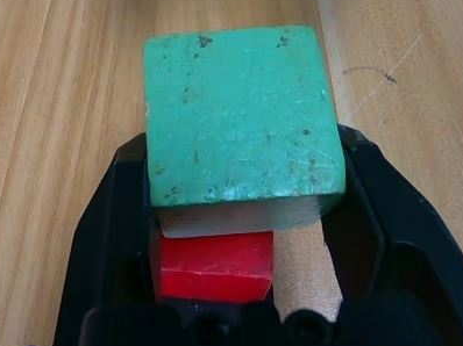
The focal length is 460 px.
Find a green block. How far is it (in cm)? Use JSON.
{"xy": [243, 116], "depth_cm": 9.6}
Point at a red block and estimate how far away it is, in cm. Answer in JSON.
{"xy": [214, 265], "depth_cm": 12.6}
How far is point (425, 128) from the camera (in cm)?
18.7
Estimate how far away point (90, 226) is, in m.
0.088
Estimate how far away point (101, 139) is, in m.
0.195
